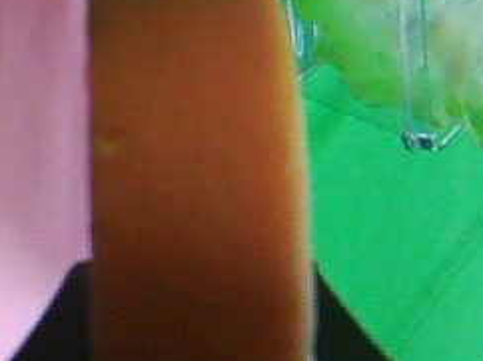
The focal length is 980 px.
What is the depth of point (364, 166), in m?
0.34
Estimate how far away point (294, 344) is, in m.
0.08
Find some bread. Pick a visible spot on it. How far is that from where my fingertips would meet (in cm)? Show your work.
Where the fingertips would meet: pixel (184, 330), depth ≈ 12.1 cm
Bread: pixel (200, 176), depth ≈ 8.0 cm
Ahead = object depth − fingertip depth = 8.0 − 12.1 = -4.1 cm
Right of the fingertips ≈ 0.1 cm
Down from the fingertips ≈ -2.3 cm
Total distance = √(ahead² + right² + down²) = √((-4.1)² + 0.1² + (-2.3)²) = 4.7 cm
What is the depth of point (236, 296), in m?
0.08
